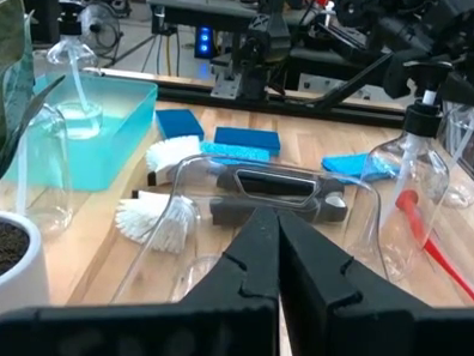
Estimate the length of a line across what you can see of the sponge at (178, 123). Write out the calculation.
Physical size ≈ 6.7 cm
Opposite edges: (158, 123), (198, 124)
Apparent size = sqrt((198 - 158)^2 + (124 - 123)^2) = 40 px
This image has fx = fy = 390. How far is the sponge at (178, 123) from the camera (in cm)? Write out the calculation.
Depth = focal length * physical size / apparent size = 390 * 6.7 / 40 = 65.3 cm
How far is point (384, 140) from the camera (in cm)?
69.9
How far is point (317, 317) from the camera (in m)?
0.066
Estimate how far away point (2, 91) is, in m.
0.199
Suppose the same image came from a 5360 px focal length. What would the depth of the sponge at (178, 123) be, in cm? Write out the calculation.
Depth = focal length * physical size / apparent size = 5360 * 6.7 / 40 = 897.8 cm
